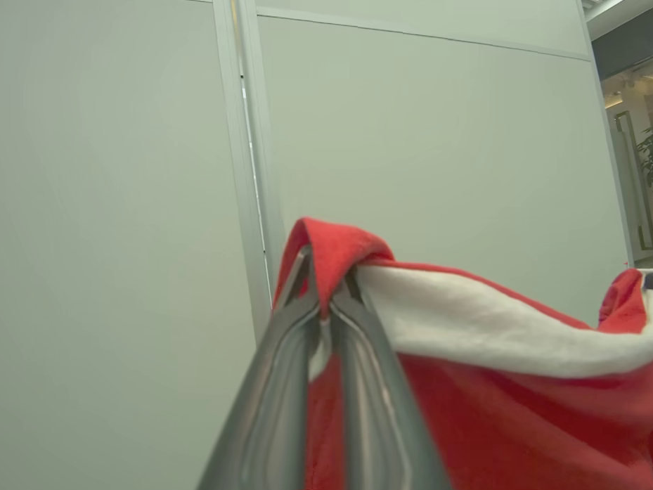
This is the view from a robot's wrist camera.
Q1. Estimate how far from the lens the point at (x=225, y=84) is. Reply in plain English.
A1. The depth is 55.5 centimeters.

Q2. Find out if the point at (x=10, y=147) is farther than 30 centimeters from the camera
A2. yes

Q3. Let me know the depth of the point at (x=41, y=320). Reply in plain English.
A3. The point at (x=41, y=320) sits about 42.2 centimeters away.

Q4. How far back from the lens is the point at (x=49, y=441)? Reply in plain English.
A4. It's roughly 41.3 centimeters from the lens.

